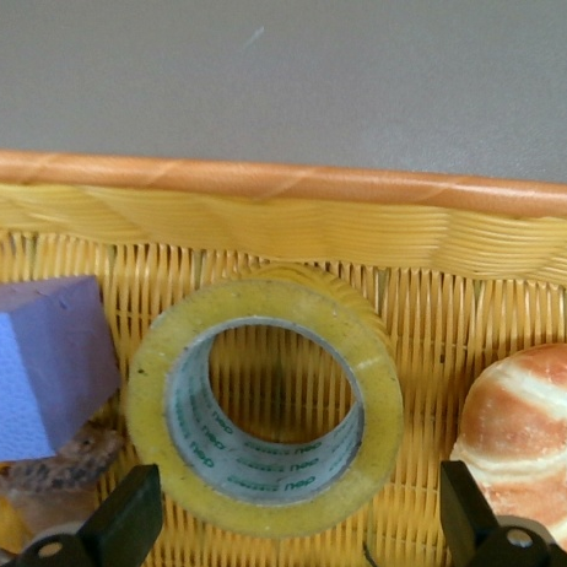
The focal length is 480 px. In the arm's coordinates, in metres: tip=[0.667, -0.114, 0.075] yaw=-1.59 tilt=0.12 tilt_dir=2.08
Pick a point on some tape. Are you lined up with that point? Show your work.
Tape: at (266, 401)
Where the gripper would land: (324, 390)
Error right in the image ≈ -0.030 m
Error up in the image ≈ -0.007 m
Image right, in the arm's axes = (cos(yaw), sin(yaw)) = (cos(-1.59), sin(-1.59)) = (-0.019, -1.000)
Image up, in the arm's axes = (-sin(yaw), cos(yaw)) = (1.000, -0.019)
Move = error right × image right + error up × image up = -0.030 × (-0.019, -1.000) + (-0.007) × (1.000, -0.019) = (-0.006, 0.030) m
Target = tip + move = (0.667, -0.114) + (-0.006, 0.030) = (0.661, -0.084) m
Length of the move = √((-0.006)² + 0.030²) = 0.031 m
Lined up (within 0.02 m)? 0.031 ≥ 0.02, so no
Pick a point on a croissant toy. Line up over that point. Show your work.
Croissant toy: at (547, 449)
Where the gripper would land: (324, 390)
Error right in the image ≈ 0.094 m
Error up in the image ≈ -0.006 m
Image right, in the arm's axes = (cos(yaw), sin(yaw)) = (cos(-1.59), sin(-1.59)) = (-0.019, -1.000)
Image up, in the arm's axes = (-sin(yaw), cos(yaw)) = (1.000, -0.019)
Move = error right × image right + error up × image up = 0.094 × (-0.019, -1.000) + (-0.006) × (1.000, -0.019) = (-0.008, -0.094) m
Target = tip + move = (0.667, -0.114) + (-0.008, -0.094) = (0.659, -0.208) m
Length of the move = √((-0.008)² + (-0.094)²) = 0.094 m
Lined up before the move (within 0.02 m)? 0.094 ≥ 0.02, so no
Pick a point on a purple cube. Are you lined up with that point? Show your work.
Purple cube: at (19, 370)
Where the gripper would land: (324, 390)
Error right in the image ≈ -0.107 m
Error up in the image ≈ 0.032 m
Image right, in the arm's axes = (cos(yaw), sin(yaw)) = (cos(-1.59), sin(-1.59)) = (-0.019, -1.000)
Image up, in the arm's axes = (-sin(yaw), cos(yaw)) = (1.000, -0.019)
Move = error right × image right + error up × image up = -0.107 × (-0.019, -1.000) + 0.032 × (1.000, -0.019) = (0.034, 0.106) m
Target = tip + move = (0.667, -0.114) + (0.034, 0.106) = (0.701, -0.008) m
Length of the move = √(0.034² + 0.106²) = 0.111 m
Lined up (within 0.02 m)? 0.111 ≥ 0.02, so no
